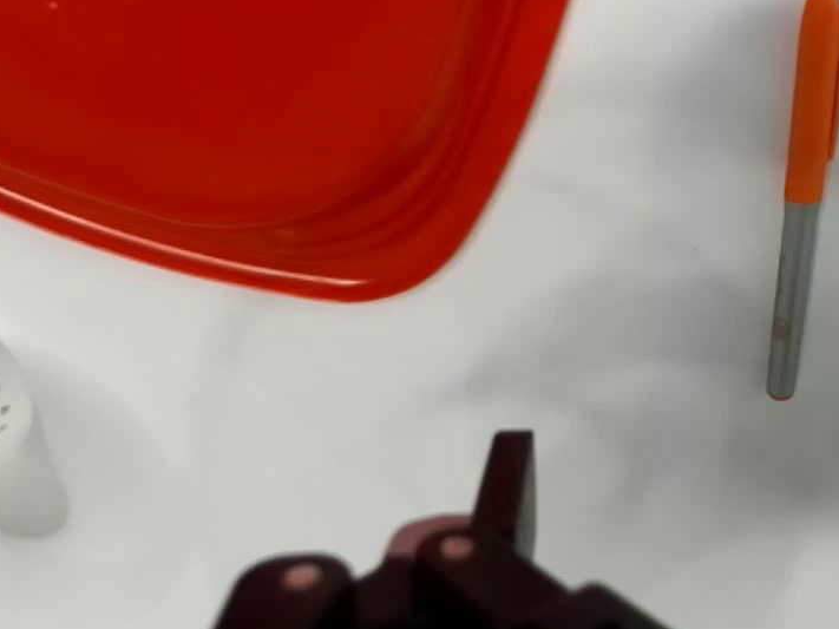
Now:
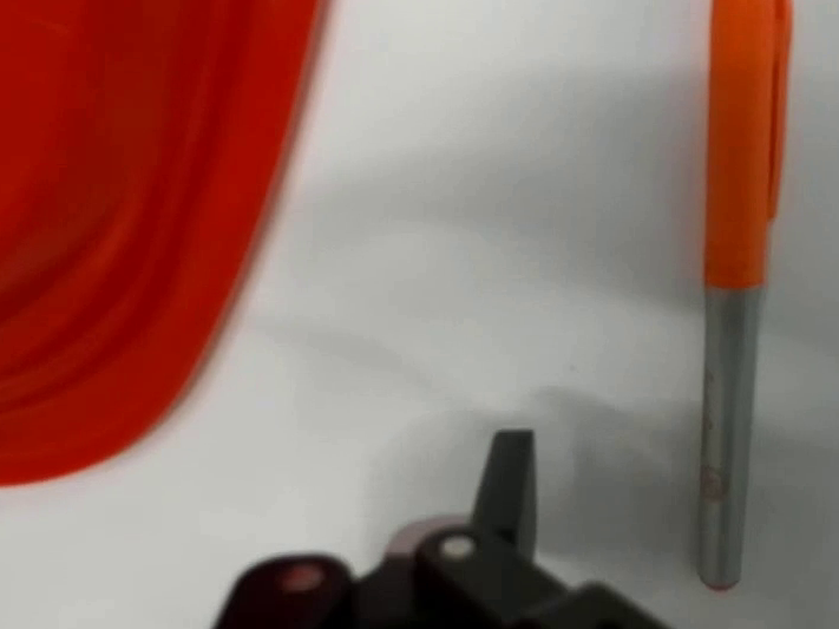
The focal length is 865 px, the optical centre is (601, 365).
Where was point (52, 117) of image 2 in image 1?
[410, 84]
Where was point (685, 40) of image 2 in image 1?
[783, 42]
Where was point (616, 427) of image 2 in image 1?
[720, 287]
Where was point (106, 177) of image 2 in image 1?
[435, 119]
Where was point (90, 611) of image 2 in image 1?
[383, 386]
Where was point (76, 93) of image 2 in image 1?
[424, 70]
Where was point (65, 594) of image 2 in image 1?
[369, 373]
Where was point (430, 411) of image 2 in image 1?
[603, 270]
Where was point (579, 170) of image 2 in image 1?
[710, 121]
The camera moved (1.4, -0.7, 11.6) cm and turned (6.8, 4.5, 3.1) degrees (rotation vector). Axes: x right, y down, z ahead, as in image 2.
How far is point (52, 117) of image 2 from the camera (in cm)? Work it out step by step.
In image 1: (410, 84)
Lens distortion: small
Without the rotation = (410, 84) rotated by (-6.8, -4.5, -3.1) degrees = (332, 201)
Disparity in x = 332 - 52 = 280 px
Pixels from centre = 332 - 601 = -269 px
Depth = (focal length · move right - pixels from centre · move ahead) / disparity = (865 · 1.4 - (-269) · 11.6) / 280 = (1211 - (-3120.4)) / 280 = 4331.4 / 280 = 15.5 cm
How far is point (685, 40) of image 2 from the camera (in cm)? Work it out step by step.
In image 1: (783, 42)
Lens distortion: small
Without the rotation = (783, 42) rotated by (-6.8, -4.5, -3.1) degrees = (694, 151)
Disparity in y = 151 - 40 = 111 px
Pixels from centre = 151 - 365 = -214 px
Depth = (focal length · move down - pixels from centre · move ahead) / disparity = (865 · (-0.7) - (-214) · 11.6) / 111 = (-605.5 - (-2482.4)) / 111 = 1876.9 / 111 = 16.9 cm
